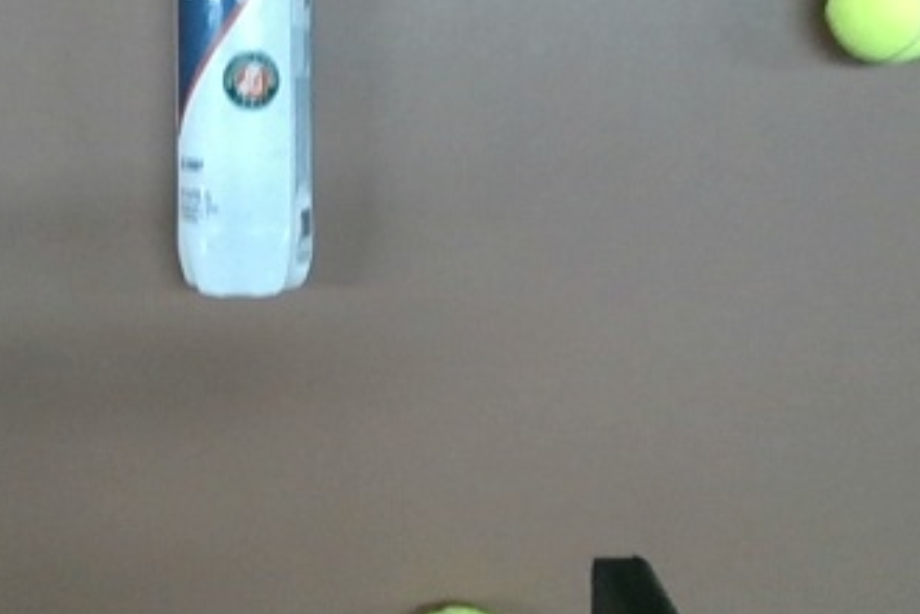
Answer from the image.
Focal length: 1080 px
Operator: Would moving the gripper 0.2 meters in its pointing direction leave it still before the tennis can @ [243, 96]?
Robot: Yes
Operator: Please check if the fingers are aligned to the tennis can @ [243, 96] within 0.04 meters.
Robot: No
